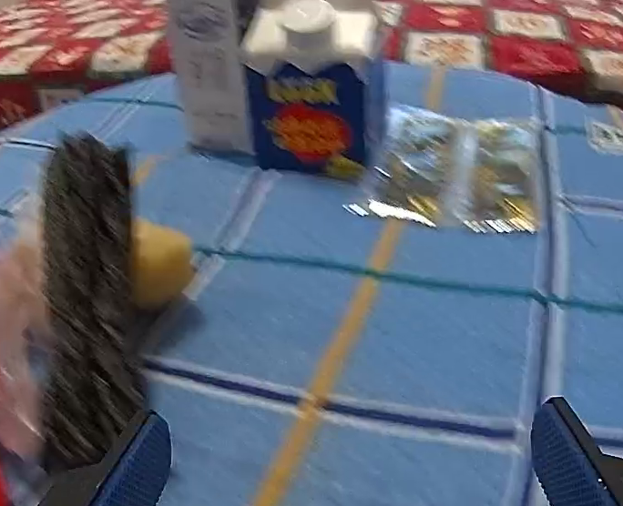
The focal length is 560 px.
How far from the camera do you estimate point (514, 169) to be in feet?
1.005

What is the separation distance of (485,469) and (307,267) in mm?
127

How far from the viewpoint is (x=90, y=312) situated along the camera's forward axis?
17.9cm

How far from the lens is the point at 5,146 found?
0.390m

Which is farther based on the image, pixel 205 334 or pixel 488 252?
pixel 488 252

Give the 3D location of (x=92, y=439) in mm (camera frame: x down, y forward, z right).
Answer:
(57, 158, -68)

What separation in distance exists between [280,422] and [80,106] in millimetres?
356

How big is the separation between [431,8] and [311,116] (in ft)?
1.360

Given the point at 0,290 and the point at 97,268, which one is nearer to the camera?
the point at 97,268

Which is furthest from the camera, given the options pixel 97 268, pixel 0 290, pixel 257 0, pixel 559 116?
pixel 559 116

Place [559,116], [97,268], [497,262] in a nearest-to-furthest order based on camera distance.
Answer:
1. [97,268]
2. [497,262]
3. [559,116]

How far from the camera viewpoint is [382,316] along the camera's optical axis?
230 mm

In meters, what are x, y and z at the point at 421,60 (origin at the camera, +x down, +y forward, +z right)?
(-0.192, 0.530, 0.107)

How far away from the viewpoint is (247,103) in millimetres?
324

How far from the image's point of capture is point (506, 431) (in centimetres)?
17.5

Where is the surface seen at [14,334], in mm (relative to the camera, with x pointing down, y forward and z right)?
(32, 204, -121)

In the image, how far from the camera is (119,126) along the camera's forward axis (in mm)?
396

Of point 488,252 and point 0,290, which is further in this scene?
point 488,252

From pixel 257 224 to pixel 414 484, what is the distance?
0.162 meters

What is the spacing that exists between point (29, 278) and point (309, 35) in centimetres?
18.6

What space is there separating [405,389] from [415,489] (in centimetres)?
4.2

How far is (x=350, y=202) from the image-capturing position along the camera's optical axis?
0.976 feet

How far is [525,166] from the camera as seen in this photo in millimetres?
308
